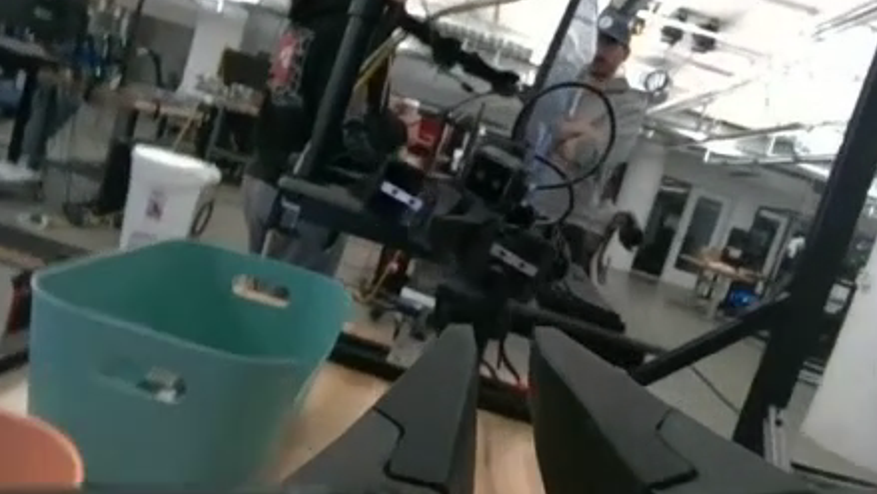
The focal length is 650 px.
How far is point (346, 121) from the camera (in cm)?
128.0
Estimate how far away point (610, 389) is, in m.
0.08
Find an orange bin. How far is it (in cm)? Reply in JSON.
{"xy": [10, 455], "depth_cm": 24.7}
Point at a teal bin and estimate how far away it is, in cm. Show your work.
Pixel: (174, 363)
Edge pixels: (31, 358), (317, 369)
Apparent size = sqrt((317 - 31)^2 + (369 - 358)^2) = 286 px
True size: about 17.0 cm
Depth = focal length * true size / apparent size = 650 * 17.0 / 286 = 38.6 cm
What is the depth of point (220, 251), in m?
0.65
